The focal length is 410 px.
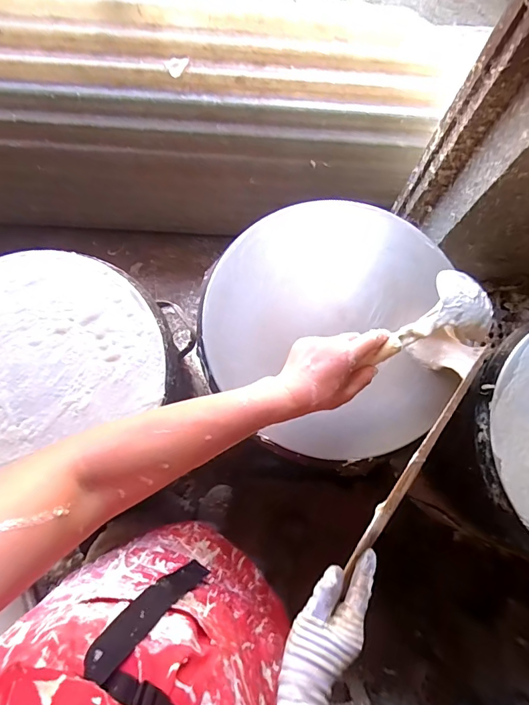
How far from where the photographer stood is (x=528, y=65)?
2.008ft

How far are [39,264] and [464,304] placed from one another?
58.3 cm

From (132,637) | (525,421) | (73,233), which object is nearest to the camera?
(132,637)

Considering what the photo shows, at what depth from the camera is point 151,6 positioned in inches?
41.20

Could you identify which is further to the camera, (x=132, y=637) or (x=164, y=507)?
(x=164, y=507)

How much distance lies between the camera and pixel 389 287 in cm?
58.5

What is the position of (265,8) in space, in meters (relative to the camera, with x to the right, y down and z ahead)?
(0.003, -0.874, 1.046)

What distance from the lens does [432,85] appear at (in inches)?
42.83

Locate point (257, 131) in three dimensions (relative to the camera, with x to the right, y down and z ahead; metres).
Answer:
(-0.019, -0.606, 1.128)

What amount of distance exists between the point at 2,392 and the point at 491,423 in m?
0.65

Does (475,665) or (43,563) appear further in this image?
(475,665)

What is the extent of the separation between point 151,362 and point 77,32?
1009mm

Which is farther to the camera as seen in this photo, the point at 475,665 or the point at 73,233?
the point at 73,233

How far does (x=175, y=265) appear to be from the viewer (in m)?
1.47

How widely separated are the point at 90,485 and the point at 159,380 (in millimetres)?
254

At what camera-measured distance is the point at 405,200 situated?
100.8 cm

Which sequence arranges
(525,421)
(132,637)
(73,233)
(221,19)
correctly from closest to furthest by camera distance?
(132,637)
(525,421)
(221,19)
(73,233)

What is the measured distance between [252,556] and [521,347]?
933 millimetres

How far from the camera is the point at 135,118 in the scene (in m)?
1.12

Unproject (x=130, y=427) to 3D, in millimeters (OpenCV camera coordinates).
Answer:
(-108, 61, 334)

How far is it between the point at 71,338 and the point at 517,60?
0.76 meters

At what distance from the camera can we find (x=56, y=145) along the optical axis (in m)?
1.23

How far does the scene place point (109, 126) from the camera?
3.746ft
